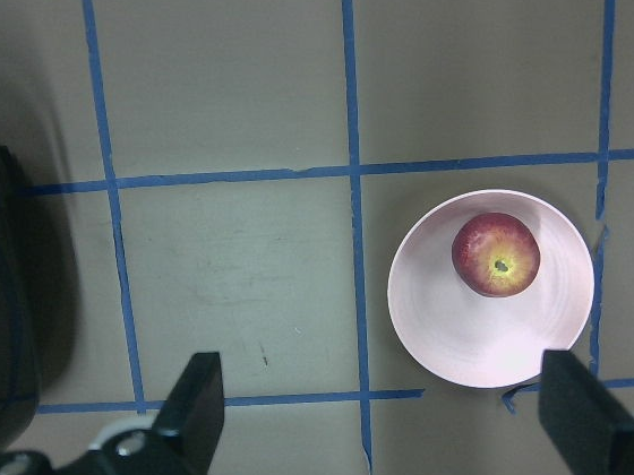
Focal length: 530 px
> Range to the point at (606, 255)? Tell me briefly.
Estimated at 51.0 cm.
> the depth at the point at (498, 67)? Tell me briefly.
Approximately 48.3 cm.
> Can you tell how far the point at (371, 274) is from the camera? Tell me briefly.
52.8 cm or so.
